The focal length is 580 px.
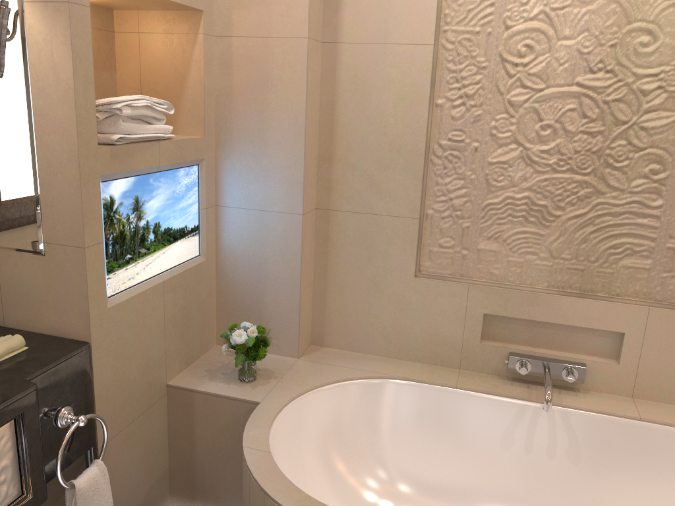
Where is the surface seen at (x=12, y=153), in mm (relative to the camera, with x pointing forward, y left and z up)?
(1621, 900, 275)

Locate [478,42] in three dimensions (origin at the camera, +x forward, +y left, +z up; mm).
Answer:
(2085, -504, 751)

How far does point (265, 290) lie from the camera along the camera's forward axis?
7.75 ft

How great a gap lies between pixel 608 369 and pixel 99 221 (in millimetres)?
1853

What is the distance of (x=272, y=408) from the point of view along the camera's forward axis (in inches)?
78.9

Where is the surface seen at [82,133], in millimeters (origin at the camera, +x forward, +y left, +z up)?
(1571, 685, 322)

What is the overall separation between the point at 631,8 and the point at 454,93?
63cm

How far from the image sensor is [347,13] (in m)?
2.17

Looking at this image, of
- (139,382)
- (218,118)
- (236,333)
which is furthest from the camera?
(218,118)

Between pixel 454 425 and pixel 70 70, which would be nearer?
pixel 70 70

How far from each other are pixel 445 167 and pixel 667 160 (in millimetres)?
753

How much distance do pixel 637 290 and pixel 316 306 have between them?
1.24 metres

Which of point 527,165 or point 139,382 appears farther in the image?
point 527,165

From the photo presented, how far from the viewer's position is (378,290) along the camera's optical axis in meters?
2.39

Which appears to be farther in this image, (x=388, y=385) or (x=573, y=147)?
(x=388, y=385)

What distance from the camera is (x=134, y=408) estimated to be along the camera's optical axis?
77.2 inches

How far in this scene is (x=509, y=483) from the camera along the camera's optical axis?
212 cm

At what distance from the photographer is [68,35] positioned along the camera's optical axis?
4.89 feet

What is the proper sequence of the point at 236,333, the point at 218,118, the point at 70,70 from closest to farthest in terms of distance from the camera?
the point at 70,70, the point at 236,333, the point at 218,118

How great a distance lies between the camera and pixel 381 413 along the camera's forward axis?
2.26 meters

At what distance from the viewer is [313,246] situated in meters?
2.41

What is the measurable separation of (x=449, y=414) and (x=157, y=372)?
109 centimetres

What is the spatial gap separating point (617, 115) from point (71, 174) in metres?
1.76
